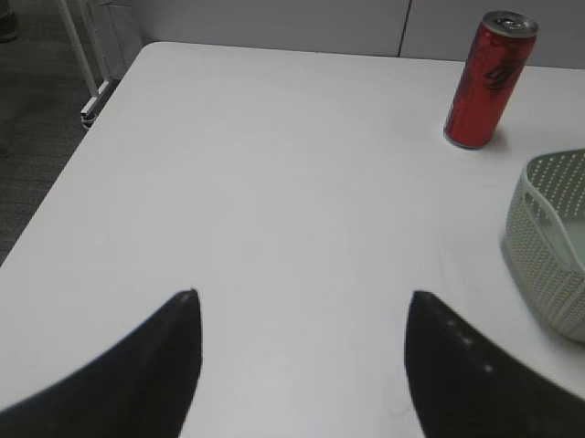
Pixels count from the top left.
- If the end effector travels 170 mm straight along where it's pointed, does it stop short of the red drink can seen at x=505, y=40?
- Yes
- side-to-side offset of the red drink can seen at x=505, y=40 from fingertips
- Right 19.8 cm
